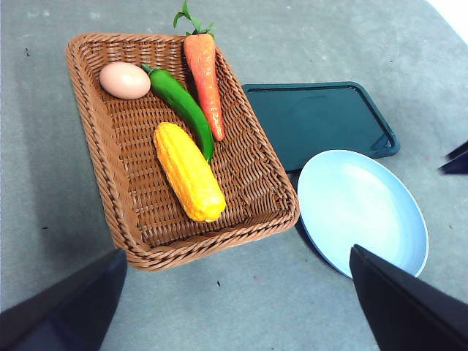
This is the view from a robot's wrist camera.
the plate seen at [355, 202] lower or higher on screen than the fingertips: Higher.
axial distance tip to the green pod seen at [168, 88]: 13.1 inches.
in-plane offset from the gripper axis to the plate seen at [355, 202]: Right by 6.6 inches / down by 5.3 inches.
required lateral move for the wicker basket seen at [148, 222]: Left.
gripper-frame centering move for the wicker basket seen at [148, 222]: Left by 3.9 inches / down by 4.0 inches.
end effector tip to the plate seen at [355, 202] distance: 15.7 inches.
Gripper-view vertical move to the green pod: Up.
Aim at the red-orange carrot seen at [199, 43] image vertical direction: Up.
